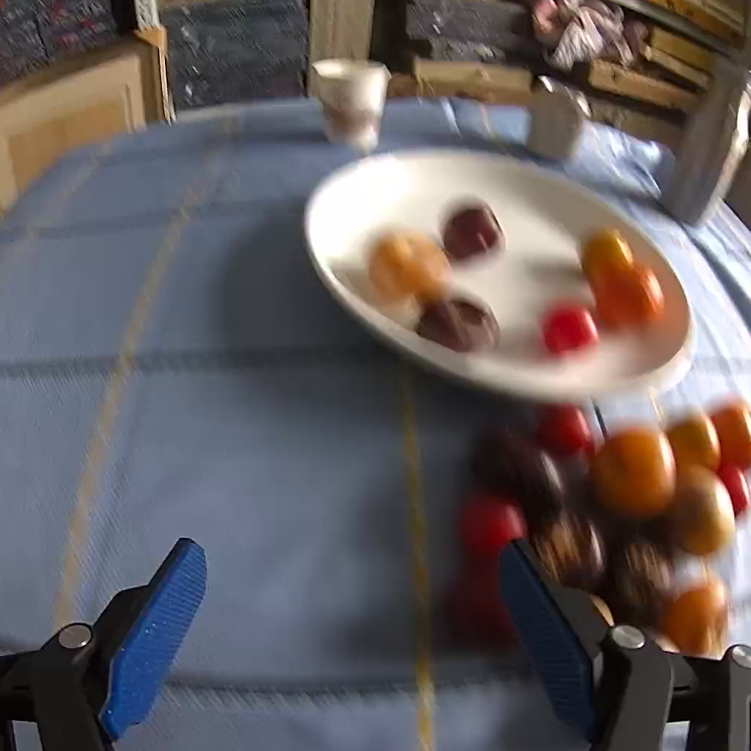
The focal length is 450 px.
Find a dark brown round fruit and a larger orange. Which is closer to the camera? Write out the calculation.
Dark brown round fruit: pixel (457, 323), depth ≈ 21.2 cm
Larger orange: pixel (633, 470), depth ≈ 16.6 cm
Depths: 16.6 < 21.2
Closer to the camera: larger orange
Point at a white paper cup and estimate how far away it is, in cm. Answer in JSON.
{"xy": [350, 87], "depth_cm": 34.0}
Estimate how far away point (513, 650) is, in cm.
16.0
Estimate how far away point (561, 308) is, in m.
0.216
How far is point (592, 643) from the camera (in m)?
0.069
